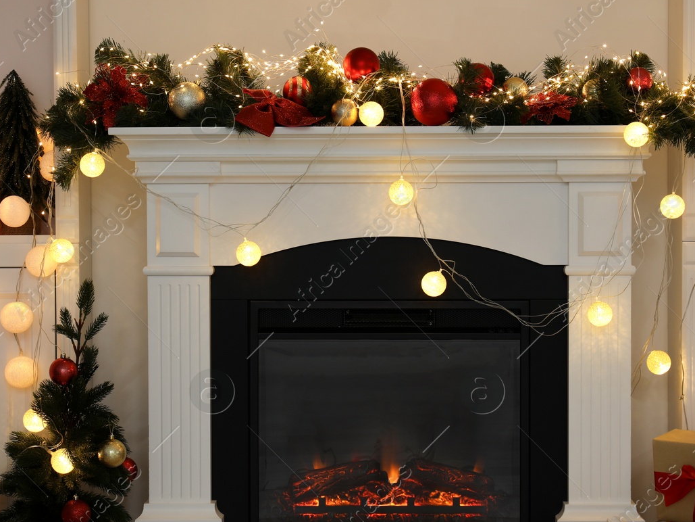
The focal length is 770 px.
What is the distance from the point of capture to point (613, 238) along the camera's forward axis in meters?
2.32

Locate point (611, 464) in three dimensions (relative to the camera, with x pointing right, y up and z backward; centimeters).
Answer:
(81, -62, -234)

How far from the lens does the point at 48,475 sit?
2332 mm

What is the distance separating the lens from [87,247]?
263 centimetres

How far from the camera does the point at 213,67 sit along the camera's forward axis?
228cm

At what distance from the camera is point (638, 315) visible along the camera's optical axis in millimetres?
2627

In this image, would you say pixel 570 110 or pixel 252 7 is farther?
pixel 252 7

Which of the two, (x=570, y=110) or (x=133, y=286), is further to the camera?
(x=133, y=286)

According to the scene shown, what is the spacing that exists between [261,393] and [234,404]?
0.09 metres

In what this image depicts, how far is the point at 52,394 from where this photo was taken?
2.35m

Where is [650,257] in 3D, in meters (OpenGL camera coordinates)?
(1.04, 0.01, -2.63)

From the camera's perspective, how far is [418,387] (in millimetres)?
2415

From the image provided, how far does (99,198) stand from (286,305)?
2.63 ft

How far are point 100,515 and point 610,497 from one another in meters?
1.56

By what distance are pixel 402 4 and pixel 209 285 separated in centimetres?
119

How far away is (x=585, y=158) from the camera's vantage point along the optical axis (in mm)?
2284

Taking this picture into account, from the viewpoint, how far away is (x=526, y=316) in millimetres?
2365

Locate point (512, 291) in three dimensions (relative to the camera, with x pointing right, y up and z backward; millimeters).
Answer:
(507, -92, -2356)

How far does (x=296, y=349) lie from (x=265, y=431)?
0.90ft

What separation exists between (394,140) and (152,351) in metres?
0.98
